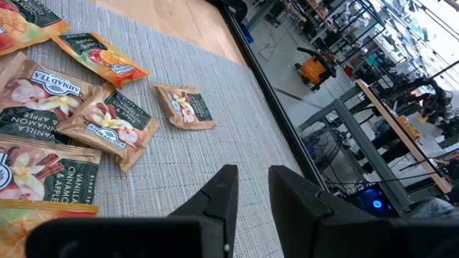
- the tan tea packet @ (x=110, y=125) separation from fingertips: 15.1 centimeters
